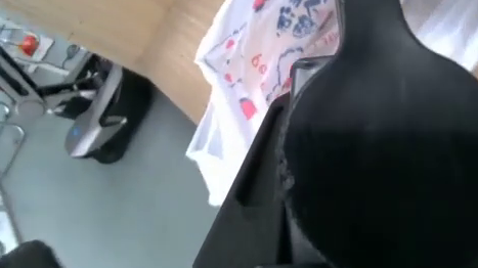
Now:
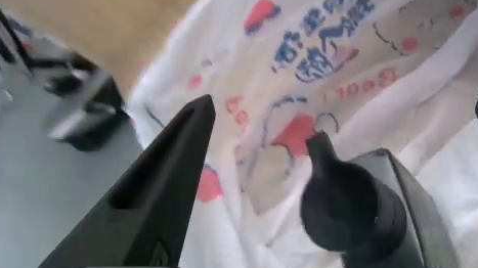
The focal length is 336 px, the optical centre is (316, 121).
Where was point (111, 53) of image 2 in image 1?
[136, 57]
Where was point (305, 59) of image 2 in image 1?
[297, 24]
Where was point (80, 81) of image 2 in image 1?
[88, 101]
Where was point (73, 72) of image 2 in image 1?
[80, 92]
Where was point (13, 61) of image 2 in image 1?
[25, 92]
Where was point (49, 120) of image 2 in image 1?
[69, 141]
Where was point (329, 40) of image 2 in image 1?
[311, 8]
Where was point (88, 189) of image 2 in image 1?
[120, 195]
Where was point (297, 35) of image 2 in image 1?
[289, 8]
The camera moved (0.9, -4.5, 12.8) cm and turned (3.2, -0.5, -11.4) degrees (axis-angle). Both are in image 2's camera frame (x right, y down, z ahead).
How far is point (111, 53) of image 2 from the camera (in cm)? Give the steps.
Same point in image 1: (136, 57)
Lens distortion: small
Without the rotation = (136, 57) rotated by (-3.2, 0.5, 11.4) degrees = (156, 43)
Disparity in x = 156 - 111 = 45 px
Pixels from centre = 156 - 316 = -160 px
Depth = (focal length · move right - pixels from centre · move ahead) / disparity = (336 · 0.9 - (-160) · 12.8) / 45 = (302.4 - (-2048)) / 45 = 2350.4 / 45 = 52.2 cm
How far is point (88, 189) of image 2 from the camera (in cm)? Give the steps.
Same point in image 1: (120, 195)
Lens distortion: small
Without the rotation = (120, 195) rotated by (-3.2, 0.5, 11.4) degrees = (109, 174)
Disparity in x = 109 - 88 = 21 px
Pixels from centre = 109 - 316 = -207 px
Depth = (focal length · move right - pixels from centre · move ahead) / disparity = (336 · 0.9 - (-207) · 12.8) / 21 = (302.4 - (-2649.6)) / 21 = 2952 / 21 = 140.6 cm
